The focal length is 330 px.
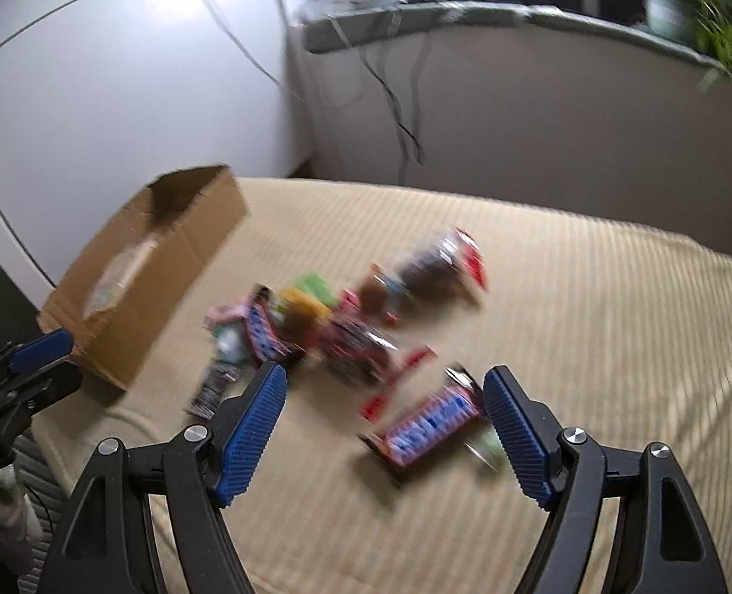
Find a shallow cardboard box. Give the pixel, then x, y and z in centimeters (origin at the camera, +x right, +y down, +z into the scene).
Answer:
[167,245], at (-18.1, -4.5, 25.5)

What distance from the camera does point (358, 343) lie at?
7.74 inches

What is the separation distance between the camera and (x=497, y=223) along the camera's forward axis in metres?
0.28

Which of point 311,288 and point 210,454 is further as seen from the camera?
point 311,288

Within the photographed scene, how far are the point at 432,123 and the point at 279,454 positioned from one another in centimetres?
59.1

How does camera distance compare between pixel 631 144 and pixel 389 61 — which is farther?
pixel 389 61

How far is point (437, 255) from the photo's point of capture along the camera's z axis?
0.750 feet

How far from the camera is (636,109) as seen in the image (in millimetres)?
328

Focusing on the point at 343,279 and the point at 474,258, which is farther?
the point at 343,279

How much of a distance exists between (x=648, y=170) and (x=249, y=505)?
716 millimetres

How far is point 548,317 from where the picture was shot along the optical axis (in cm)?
20.9

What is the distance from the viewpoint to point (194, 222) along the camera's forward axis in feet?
0.93

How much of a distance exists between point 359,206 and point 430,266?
13.6cm

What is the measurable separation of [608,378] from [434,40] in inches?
21.74

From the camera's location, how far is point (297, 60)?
55.0 centimetres

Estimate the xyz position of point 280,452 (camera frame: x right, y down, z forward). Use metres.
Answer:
(-0.055, 0.099, 0.186)

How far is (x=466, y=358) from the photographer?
206 mm

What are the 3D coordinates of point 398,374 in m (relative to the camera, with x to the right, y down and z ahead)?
(0.020, 0.049, 0.204)
